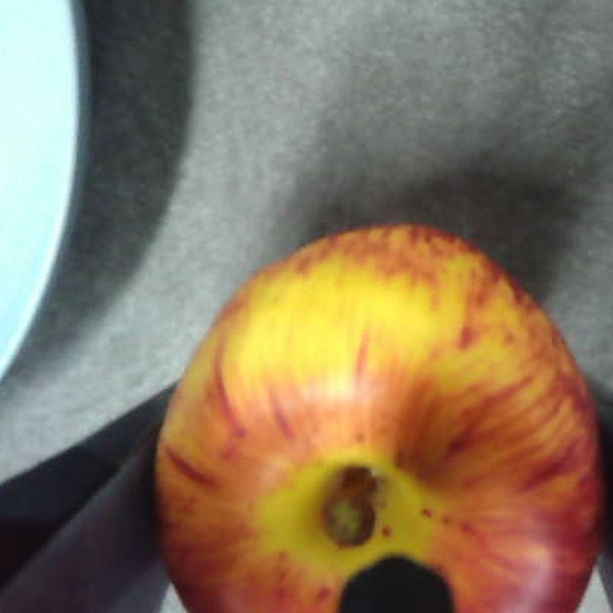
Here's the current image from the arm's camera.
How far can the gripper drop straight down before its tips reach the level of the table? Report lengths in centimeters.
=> I'd estimate 1.6 centimetres.
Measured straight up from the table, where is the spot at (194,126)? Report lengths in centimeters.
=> It's 0.0 centimetres up.
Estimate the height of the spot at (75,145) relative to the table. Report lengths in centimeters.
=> Its height is 2.3 centimetres.
